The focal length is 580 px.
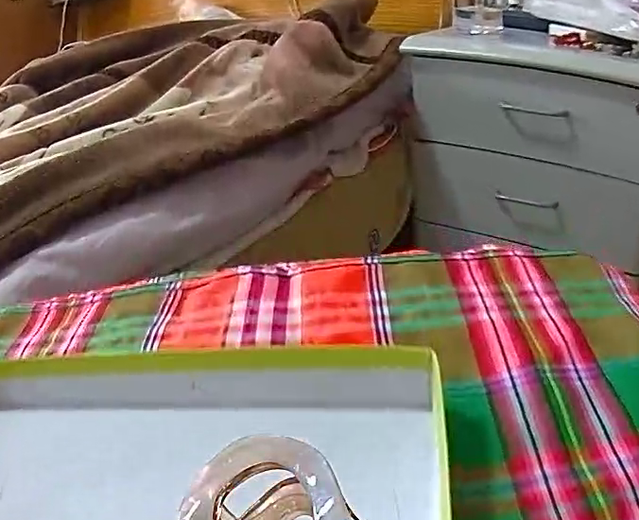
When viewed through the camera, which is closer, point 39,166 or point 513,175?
point 39,166

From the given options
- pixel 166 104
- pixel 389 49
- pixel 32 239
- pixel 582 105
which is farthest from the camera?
pixel 166 104

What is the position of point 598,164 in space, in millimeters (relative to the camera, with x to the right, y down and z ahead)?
(385, -152, 751)

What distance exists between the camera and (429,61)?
832mm

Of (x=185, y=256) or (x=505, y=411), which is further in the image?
(x=185, y=256)

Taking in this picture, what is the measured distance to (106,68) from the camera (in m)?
1.293

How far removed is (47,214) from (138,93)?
0.562 m

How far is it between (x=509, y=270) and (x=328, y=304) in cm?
12.2

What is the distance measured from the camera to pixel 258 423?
0.883 ft

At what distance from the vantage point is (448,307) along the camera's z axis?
0.336 m

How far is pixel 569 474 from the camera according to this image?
0.725 ft

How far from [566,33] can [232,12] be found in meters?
0.981

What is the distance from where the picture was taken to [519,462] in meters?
0.233

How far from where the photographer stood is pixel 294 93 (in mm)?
823

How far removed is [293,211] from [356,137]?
0.609ft

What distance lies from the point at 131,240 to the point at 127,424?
35.4 centimetres

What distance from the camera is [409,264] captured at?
1.254 feet

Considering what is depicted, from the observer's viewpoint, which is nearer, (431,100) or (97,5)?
(431,100)

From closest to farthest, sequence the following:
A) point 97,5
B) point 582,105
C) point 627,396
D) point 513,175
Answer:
point 627,396 < point 582,105 < point 513,175 < point 97,5

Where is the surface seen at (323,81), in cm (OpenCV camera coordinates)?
(0.5, -26.7, 83.8)

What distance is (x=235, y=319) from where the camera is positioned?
34.2 cm

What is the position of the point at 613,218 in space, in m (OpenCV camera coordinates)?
(0.419, -0.079, 0.767)

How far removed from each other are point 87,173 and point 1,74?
1.482 metres
